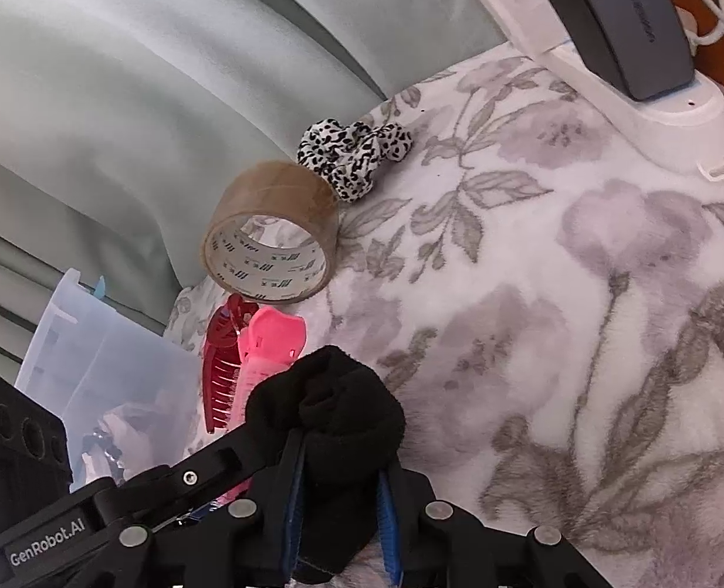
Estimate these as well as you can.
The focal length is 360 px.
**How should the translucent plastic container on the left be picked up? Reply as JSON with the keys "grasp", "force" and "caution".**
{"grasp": "pinch the rim of one side wall", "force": "gentle to moderate", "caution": "keep it upright so the things inside do not spill, and avoid bending the thin wall"}

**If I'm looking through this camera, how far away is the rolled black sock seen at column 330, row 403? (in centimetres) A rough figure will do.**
Roughly 11 cm

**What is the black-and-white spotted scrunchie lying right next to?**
It is lying right next to a roll of brown packing tape.

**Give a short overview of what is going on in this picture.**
A gripper labelled GenRobot.AI is holding a bundle of soft black fabric above a fuzzy blanket with a floral pattern. Around it are some hair accessories, a roll of tape and a translucent plastic container, with a pale grey-green curtain behind. Part of a white and dark grey device shows at the top right.

